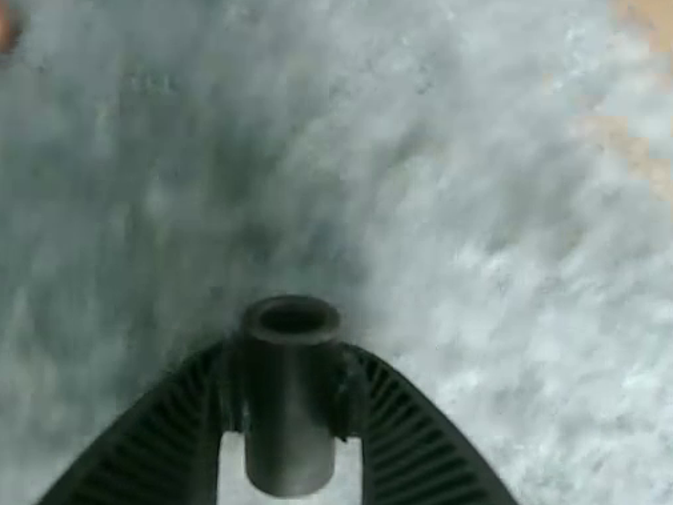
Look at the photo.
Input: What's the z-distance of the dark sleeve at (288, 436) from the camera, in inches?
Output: 4
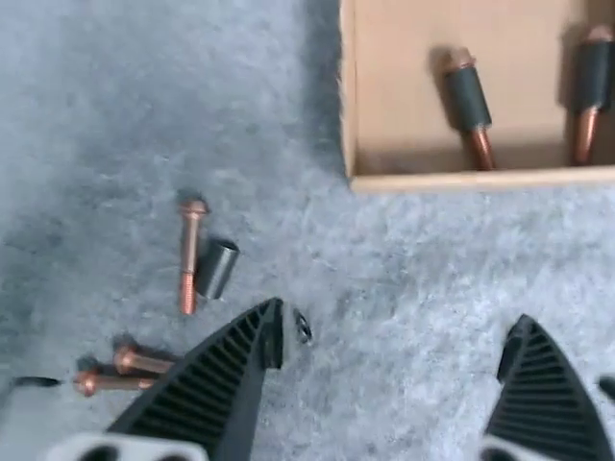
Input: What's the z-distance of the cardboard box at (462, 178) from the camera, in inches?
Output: 8
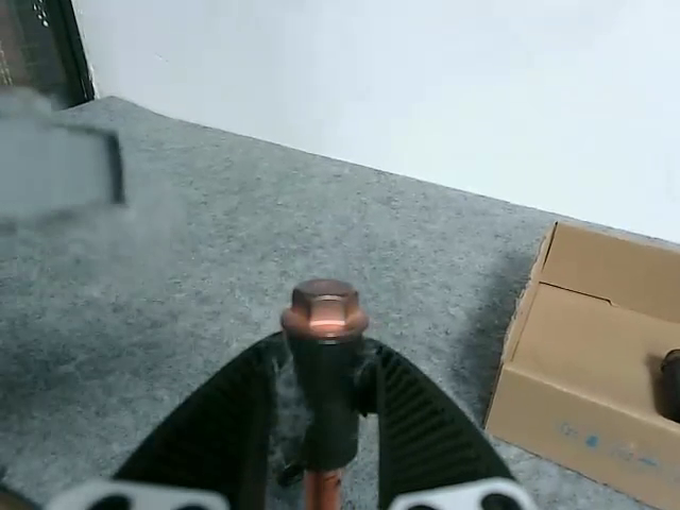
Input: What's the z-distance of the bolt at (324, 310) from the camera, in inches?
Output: 4
